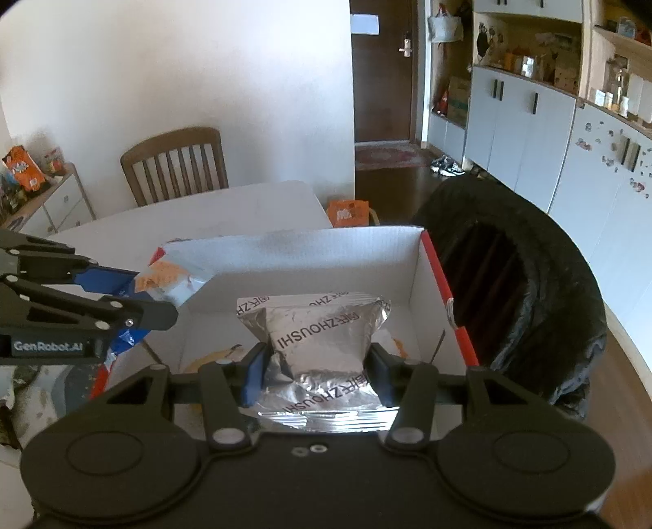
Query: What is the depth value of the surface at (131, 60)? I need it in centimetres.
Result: It's roughly 78.2 cm from the lens.
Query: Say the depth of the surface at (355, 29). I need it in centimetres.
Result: That's 200.4 cm.
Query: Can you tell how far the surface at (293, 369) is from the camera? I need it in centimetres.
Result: Around 12.6 cm.
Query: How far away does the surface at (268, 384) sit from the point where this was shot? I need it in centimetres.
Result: I'd estimate 12.5 cm.
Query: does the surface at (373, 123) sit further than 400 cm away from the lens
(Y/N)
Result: N.
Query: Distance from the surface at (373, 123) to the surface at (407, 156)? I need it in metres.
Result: Looks like 0.500 m.
